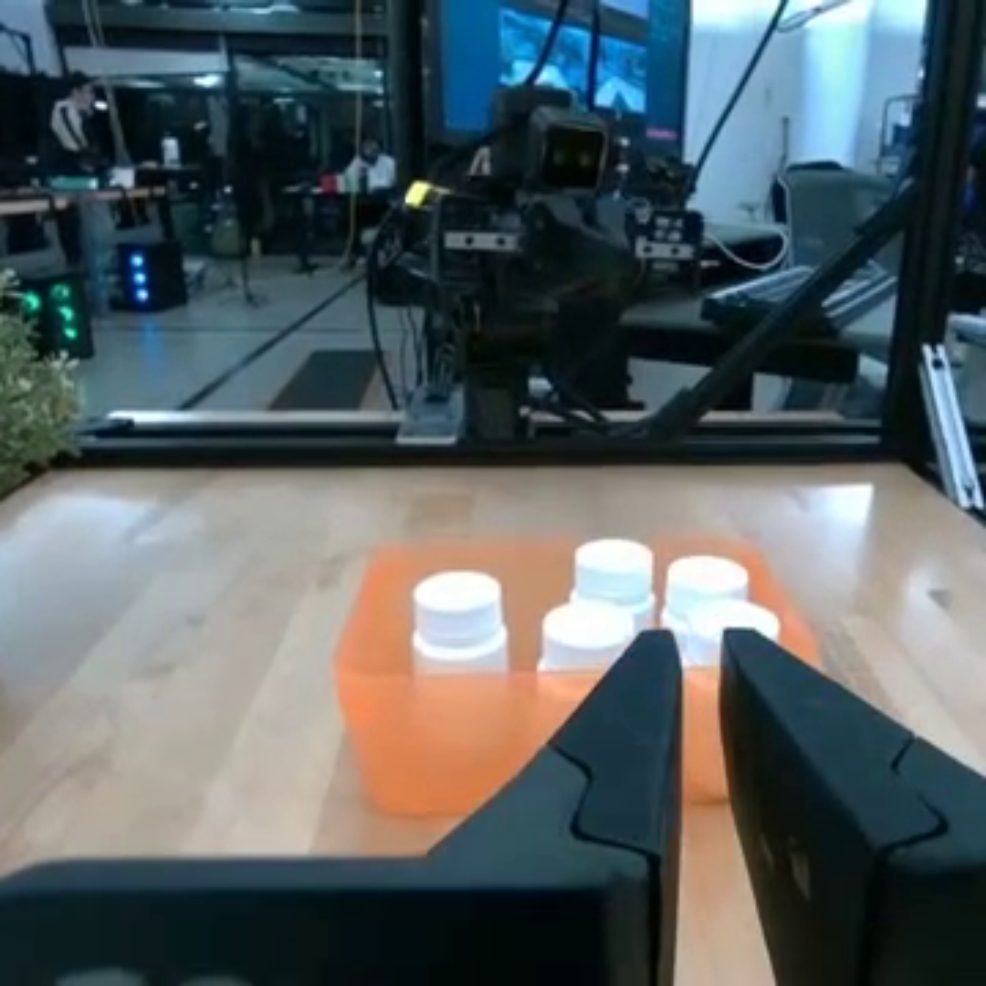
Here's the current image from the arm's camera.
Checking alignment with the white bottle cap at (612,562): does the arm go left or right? Left for the white bottle cap at (612,562).
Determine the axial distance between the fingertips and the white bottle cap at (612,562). Approx. 26.4 centimetres.
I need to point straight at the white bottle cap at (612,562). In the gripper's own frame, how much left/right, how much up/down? It's 1.0 centimetres to the left and 10.3 centimetres down.
